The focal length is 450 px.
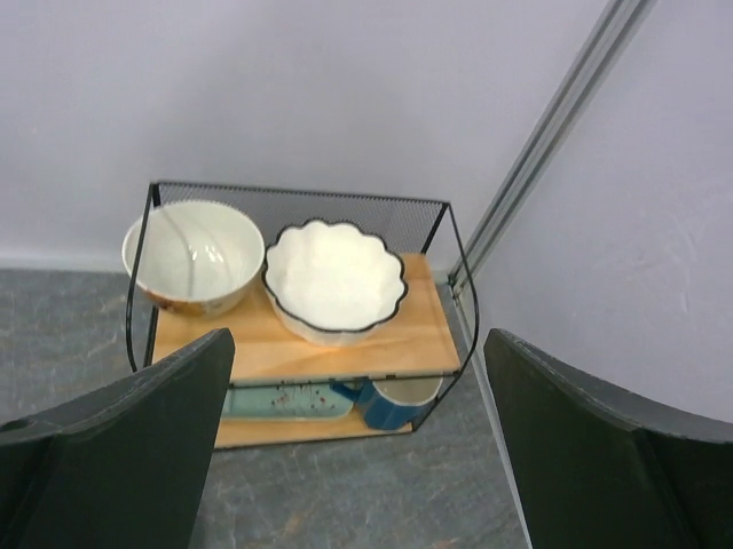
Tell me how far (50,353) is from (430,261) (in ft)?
1.78

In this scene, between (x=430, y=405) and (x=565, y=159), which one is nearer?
(x=430, y=405)

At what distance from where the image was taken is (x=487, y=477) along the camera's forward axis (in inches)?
21.81

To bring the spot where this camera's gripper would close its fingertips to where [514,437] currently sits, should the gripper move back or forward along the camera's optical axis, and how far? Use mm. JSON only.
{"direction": "back", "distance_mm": 27}

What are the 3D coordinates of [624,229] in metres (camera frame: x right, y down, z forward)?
(0.264, -0.047, 0.451)

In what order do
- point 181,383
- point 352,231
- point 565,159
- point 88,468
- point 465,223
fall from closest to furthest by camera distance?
point 88,468, point 181,383, point 352,231, point 565,159, point 465,223

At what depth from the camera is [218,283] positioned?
0.42 m

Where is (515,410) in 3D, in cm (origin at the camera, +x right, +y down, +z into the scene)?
(4.1, 3.6, 12.0)

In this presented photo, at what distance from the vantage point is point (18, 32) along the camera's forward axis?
0.40m

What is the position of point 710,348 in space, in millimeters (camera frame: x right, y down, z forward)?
(286, 60, 366)

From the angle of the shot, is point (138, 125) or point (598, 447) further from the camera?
point (138, 125)

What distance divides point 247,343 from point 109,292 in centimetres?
30.3

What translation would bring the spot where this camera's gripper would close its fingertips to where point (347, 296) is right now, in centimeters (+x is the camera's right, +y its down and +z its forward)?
(-1.4, -0.1, 28.0)

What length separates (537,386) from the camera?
0.11m

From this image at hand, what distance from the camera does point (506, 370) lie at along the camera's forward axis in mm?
127

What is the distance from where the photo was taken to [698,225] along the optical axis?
0.38 meters

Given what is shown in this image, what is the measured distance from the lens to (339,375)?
414 millimetres

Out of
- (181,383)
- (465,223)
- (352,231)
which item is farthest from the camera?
(465,223)

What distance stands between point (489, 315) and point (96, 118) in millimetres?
575

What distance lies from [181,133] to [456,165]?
0.34m

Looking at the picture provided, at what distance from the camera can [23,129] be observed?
1.549 feet

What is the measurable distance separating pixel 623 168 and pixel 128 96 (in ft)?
1.69

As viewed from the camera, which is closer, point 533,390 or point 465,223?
point 533,390

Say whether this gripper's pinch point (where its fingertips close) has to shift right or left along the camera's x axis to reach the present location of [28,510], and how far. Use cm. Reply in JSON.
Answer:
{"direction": "left", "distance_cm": 4.3}

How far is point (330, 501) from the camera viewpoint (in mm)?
496

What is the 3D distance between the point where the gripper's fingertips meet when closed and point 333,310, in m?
0.26

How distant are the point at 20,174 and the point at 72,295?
0.16 m
